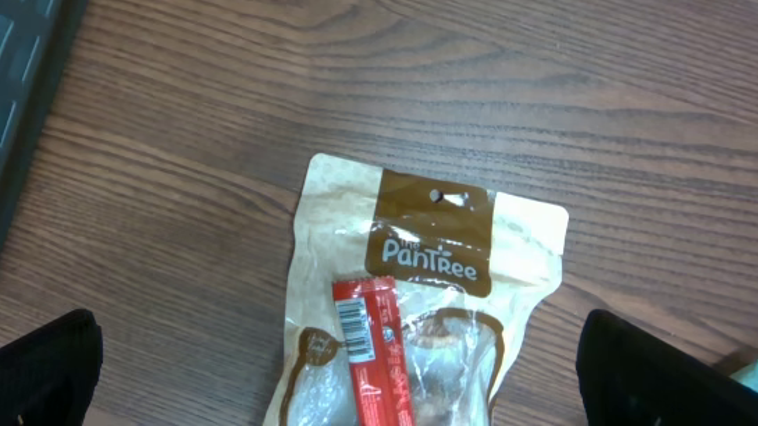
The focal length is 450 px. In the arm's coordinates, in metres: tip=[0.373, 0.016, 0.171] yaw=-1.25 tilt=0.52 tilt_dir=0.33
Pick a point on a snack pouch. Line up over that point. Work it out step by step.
Snack pouch: at (465, 240)
Spot straight below the gripper: (332, 255)
Error right in the picture ≈ 0.076 m
Error up in the picture ≈ 0.009 m
Picture right, in the arm's axes = (cos(yaw), sin(yaw)) = (cos(-1.25), sin(-1.25)) = (0.315, -0.949)
Picture up, in the arm's axes = (-sin(yaw), cos(yaw)) = (0.949, 0.315)
Move = error right · picture right + error up · picture up = 0.076 · (0.315, -0.949) + 0.009 · (0.949, 0.315) = (0.032, -0.069) m
New position = tip + move = (0.373, 0.016) + (0.032, -0.069) = (0.405, -0.053) m
Distance to move = √(0.032² + (-0.069)²) = 0.076 m
Lined up before moving (within 0.02 m)? 0.076 ≥ 0.02, so no
